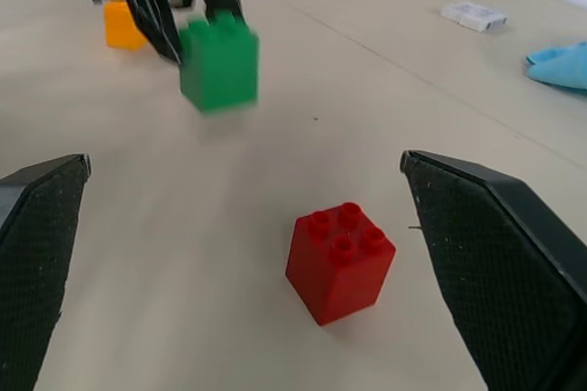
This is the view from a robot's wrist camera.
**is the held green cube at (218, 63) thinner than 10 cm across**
yes

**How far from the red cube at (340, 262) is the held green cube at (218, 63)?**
4.5 in

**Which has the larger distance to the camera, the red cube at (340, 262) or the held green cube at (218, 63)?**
the held green cube

